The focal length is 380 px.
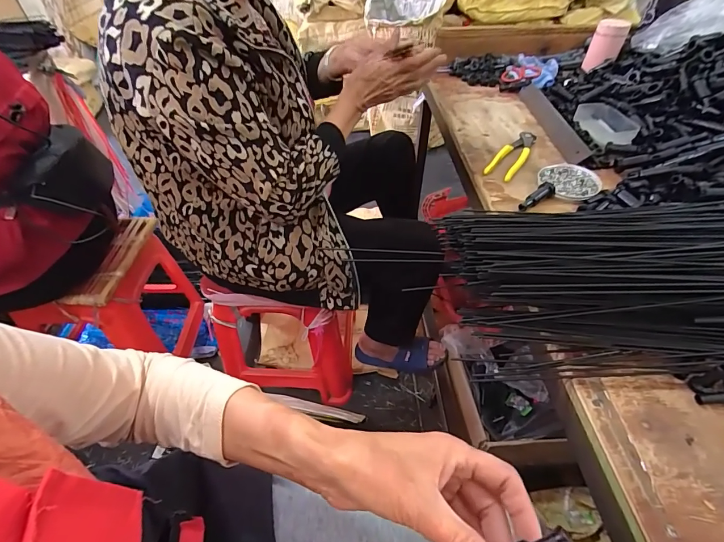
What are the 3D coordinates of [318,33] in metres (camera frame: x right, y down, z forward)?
(-0.242, -1.260, 2.016)

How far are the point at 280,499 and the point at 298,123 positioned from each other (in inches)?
21.49

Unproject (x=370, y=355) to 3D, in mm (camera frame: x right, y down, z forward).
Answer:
(19, 236, 1045)

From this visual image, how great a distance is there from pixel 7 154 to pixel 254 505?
729 millimetres

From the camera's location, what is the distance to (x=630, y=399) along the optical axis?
0.380 meters

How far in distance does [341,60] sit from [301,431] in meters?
0.649

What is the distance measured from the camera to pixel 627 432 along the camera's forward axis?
1.173 ft

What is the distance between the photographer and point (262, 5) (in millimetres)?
643

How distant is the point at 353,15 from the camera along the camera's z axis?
6.128ft

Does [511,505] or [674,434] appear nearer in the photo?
[511,505]

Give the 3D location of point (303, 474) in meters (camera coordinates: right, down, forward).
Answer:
(-0.042, 0.144, 0.261)

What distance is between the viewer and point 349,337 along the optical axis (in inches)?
49.47

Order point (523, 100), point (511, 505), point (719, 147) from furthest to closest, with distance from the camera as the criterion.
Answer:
point (523, 100) → point (719, 147) → point (511, 505)

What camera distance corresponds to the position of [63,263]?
2.488ft

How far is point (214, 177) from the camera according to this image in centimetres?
56.7

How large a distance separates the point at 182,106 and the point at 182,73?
4.0 cm

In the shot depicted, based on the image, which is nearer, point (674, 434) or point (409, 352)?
point (674, 434)

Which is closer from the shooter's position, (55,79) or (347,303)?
(347,303)

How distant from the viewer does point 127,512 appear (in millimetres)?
230

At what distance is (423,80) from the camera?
66.4cm

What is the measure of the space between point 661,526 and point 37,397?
0.471 meters

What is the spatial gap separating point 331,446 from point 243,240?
0.519m

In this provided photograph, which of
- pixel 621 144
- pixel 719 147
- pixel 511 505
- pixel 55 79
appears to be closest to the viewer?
pixel 511 505
